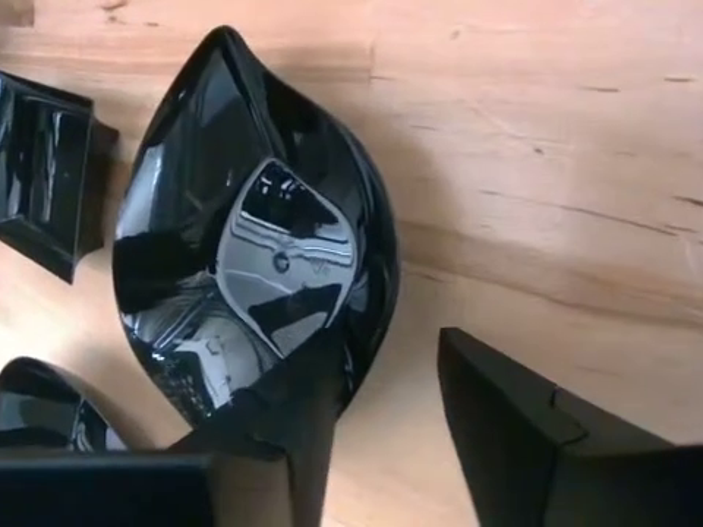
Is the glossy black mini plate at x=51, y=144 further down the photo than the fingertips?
no
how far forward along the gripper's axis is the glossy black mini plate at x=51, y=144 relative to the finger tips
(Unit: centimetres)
roughly 6.9 centimetres
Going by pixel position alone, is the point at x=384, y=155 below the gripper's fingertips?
no
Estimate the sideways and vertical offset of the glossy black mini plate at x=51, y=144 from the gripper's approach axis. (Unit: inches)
4.4 inches to the left, then 1.5 inches up
